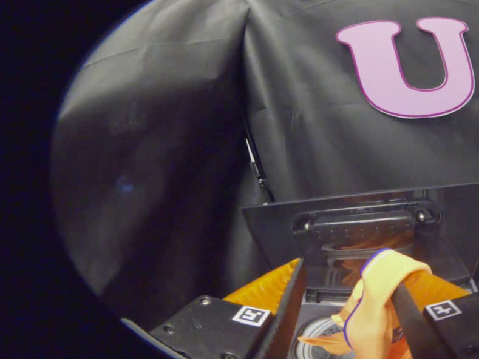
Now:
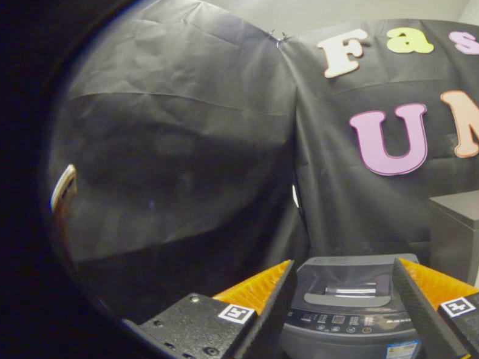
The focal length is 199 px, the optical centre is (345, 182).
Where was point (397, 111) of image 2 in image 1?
[421, 23]
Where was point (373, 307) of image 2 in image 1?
hidden
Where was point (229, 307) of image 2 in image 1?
on the gripper
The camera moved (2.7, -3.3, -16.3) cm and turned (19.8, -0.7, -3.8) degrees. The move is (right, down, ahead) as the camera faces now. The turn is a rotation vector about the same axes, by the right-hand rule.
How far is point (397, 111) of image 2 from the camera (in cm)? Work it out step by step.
In image 1: (421, 23)
Lens distortion: too large to triangulate
Depth ~ 56.0 cm
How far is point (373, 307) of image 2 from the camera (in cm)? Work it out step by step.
In image 1: hidden, so can't triangulate
Depth ~ 36.8 cm
